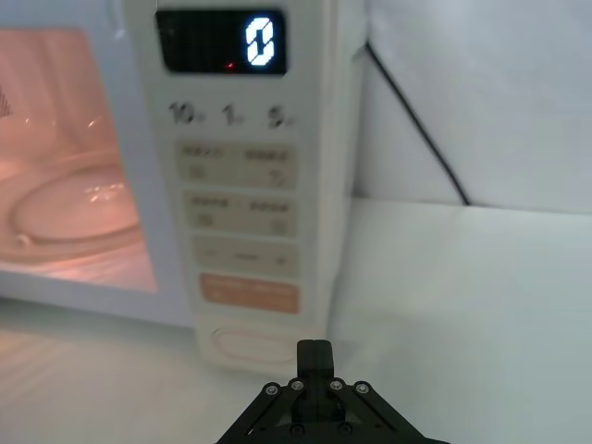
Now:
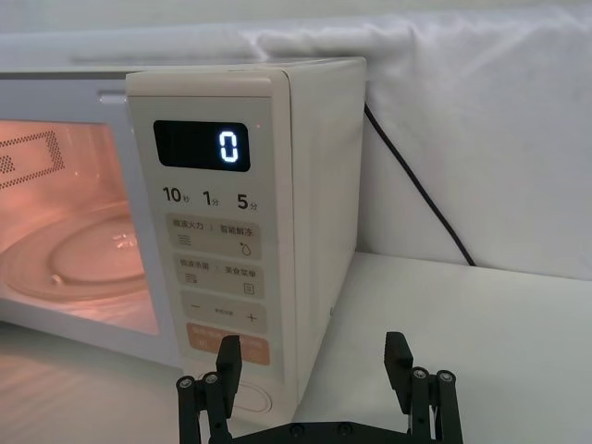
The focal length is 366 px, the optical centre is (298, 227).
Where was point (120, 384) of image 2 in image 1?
[116, 348]
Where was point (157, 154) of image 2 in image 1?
[162, 57]
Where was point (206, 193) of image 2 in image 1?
[228, 109]
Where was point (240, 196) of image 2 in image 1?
[272, 110]
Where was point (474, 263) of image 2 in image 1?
[468, 202]
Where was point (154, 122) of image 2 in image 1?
[157, 13]
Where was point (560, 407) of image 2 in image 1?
[573, 334]
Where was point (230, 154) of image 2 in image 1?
[261, 54]
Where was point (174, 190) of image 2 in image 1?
[184, 107]
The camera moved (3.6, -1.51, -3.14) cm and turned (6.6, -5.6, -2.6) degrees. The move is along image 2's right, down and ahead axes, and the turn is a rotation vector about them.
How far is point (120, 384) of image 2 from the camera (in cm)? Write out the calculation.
Match in image 1: (116, 348)
Lens distortion: small
With the camera's turn undone = (116, 348) rotated by (-6.6, 5.6, 2.6) degrees = (146, 382)
Shift in x = 146 - 120 = 26 px
Pixels from centre = 146 - 298 = -152 px
Depth = (focal length × move right - pixels from centre × move ahead) / shift = (366 × 3.6 - (-152) × (-3.14)) / 26 = (1317.6 - 477.28) / 26 = 840.32 / 26 = 32.3 cm
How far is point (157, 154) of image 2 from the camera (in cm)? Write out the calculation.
Match in image 1: (162, 57)
Lens distortion: small
With the camera's turn undone = (162, 57) rotated by (-6.6, 5.6, 2.6) degrees = (213, 105)
Shift in x = 213 - 157 = 56 px
Pixels from centre = 213 - 298 = -85 px
Depth = (focal length × move right - pixels from centre × move ahead) / shift = (366 × 3.6 - (-85) × (-3.14)) / 56 = (1317.6 - 266.9) / 56 = 1050.7 / 56 = 18.8 cm
